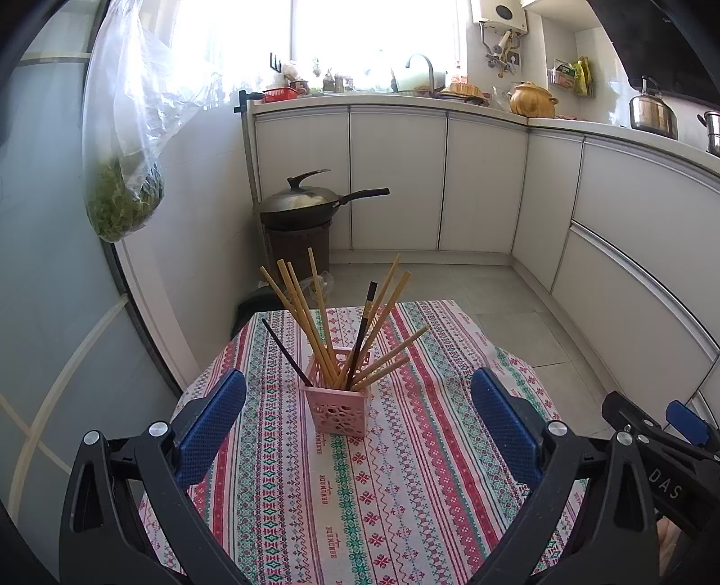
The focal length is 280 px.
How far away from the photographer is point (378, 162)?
3.485 ft

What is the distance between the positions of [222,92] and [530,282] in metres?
1.479

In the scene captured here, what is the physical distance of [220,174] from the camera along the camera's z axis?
76.5cm

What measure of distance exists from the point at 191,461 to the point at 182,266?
27.08 inches

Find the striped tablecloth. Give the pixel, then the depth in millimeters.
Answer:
[405, 472], 293 millimeters

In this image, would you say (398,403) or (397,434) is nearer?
(397,434)

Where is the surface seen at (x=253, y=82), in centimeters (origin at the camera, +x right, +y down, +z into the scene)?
(-45.7, -90.3, 86.4)

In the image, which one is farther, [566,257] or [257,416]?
[566,257]

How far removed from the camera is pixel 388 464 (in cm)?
30.4

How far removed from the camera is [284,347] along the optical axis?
0.487 metres

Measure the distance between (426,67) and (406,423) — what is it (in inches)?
63.40

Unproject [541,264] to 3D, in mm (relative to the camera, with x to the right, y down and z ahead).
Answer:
(779, -125, 1006)

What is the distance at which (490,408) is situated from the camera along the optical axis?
0.091 metres

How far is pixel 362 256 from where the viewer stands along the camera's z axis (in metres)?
1.311

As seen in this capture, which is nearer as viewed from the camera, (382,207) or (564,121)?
(564,121)

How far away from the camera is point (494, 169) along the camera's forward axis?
1052 millimetres

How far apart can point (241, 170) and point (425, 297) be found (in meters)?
0.889

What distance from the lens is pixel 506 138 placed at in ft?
3.177
